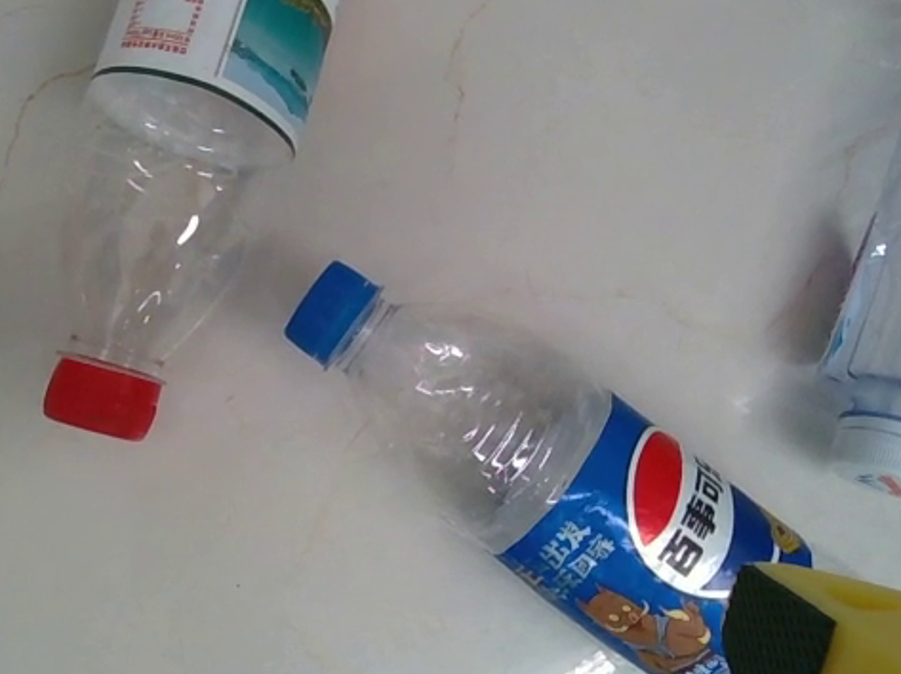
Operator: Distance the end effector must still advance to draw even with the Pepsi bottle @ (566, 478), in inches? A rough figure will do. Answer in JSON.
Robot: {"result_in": 4}
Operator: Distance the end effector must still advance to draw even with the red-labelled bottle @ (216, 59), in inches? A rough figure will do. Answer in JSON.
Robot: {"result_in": 6}
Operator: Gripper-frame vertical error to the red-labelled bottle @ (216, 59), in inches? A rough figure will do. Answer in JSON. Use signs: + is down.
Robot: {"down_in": -2}
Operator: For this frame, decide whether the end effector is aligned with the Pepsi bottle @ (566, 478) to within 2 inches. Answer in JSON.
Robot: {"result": false}
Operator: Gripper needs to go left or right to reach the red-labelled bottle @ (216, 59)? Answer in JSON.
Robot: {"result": "left"}
